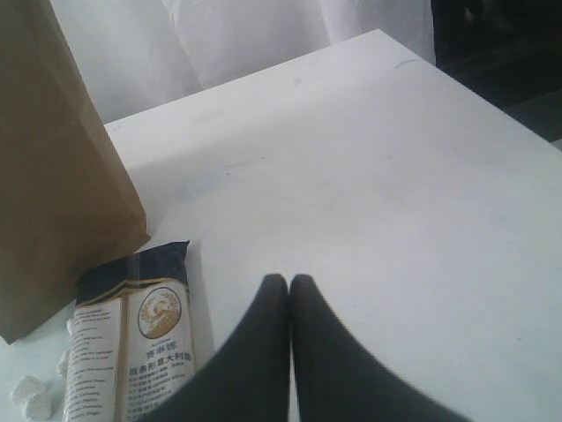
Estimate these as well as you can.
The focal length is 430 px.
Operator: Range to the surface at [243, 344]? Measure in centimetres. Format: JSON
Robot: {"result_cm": 8}
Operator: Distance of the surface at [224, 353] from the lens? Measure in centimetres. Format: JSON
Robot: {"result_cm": 8}
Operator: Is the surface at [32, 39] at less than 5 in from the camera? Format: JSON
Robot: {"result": false}
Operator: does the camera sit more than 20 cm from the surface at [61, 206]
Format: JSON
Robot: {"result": true}
